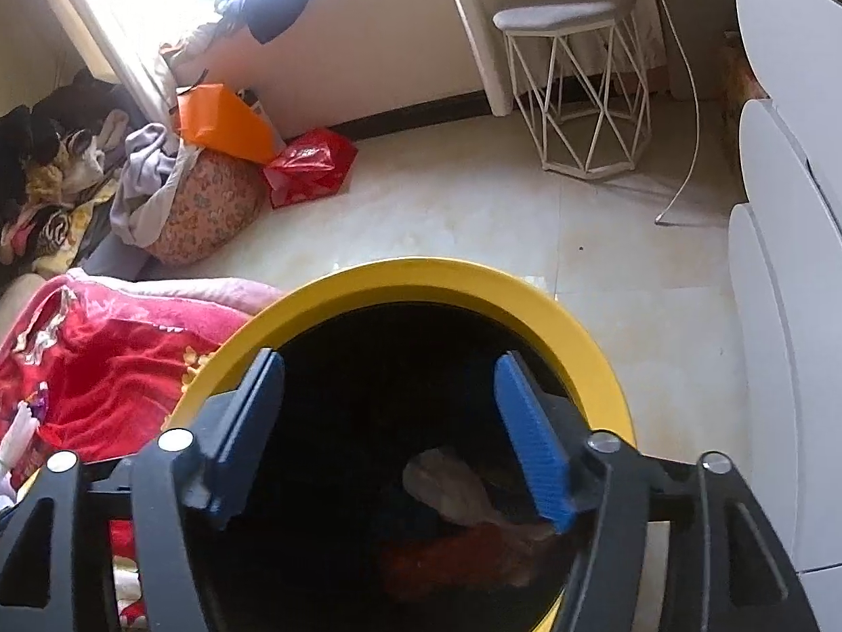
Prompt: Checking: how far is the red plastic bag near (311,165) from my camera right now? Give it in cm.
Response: approximately 144.9 centimetres

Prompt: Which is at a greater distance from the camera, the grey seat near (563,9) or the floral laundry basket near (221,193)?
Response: the floral laundry basket

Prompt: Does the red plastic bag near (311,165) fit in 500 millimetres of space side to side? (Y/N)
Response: Y

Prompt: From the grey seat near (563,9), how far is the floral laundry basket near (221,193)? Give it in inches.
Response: approximately 50.5 inches

